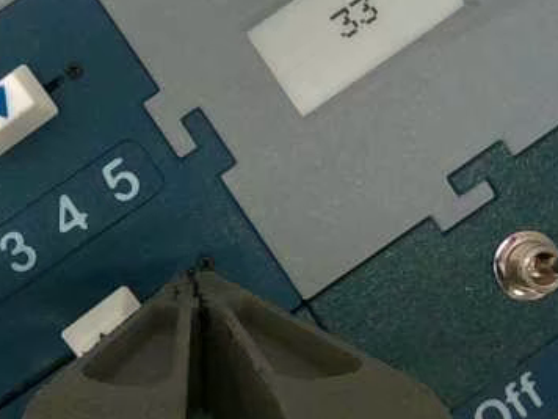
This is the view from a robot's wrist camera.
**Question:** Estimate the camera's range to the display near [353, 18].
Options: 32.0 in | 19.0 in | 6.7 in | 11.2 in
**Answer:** 6.7 in

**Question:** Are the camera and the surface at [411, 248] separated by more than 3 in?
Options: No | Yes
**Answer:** Yes

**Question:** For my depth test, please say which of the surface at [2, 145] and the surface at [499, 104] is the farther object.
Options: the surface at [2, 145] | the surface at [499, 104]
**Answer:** the surface at [499, 104]

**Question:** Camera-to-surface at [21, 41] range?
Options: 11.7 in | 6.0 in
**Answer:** 6.0 in

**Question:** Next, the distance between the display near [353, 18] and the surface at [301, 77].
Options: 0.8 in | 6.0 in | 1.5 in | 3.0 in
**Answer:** 0.8 in

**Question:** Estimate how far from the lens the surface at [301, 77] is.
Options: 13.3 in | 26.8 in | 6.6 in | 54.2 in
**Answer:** 6.6 in

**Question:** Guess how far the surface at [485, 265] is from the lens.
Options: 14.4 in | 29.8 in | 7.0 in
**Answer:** 7.0 in

